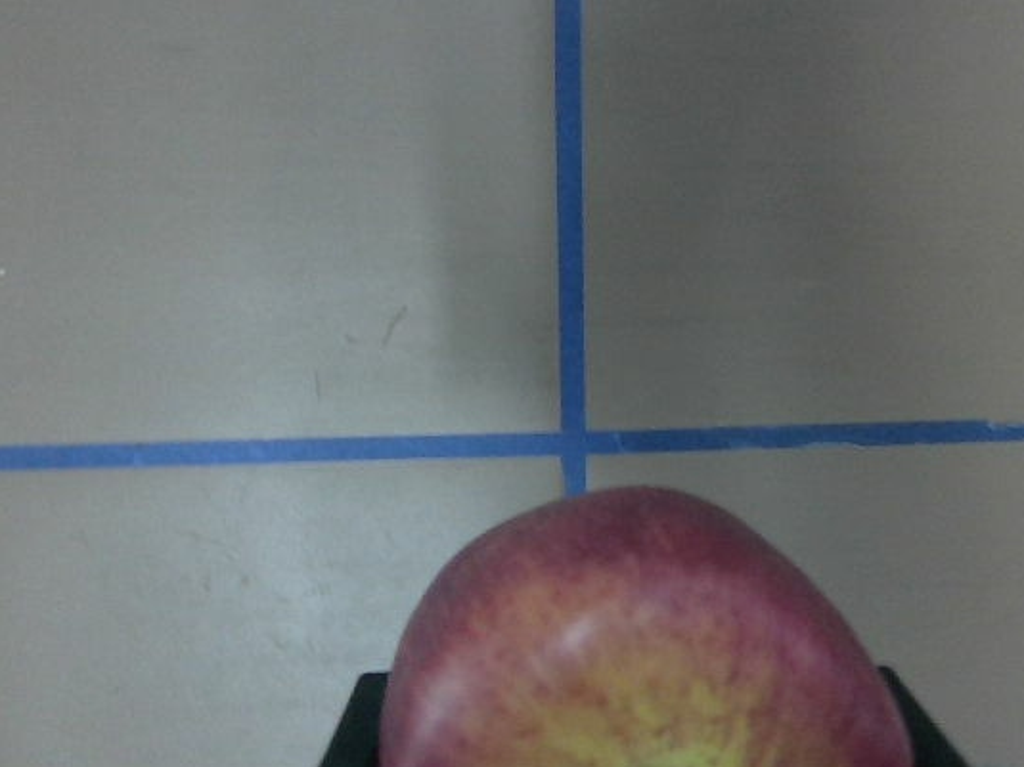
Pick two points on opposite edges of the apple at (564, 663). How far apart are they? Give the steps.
Actual size ≈ 7.4 cm
Endpoints: (393, 663), (873, 663)
Size in the image = 873 - 393 = 480 px
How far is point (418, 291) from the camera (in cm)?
34.4
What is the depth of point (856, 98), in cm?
34.8
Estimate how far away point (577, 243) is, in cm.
34.7
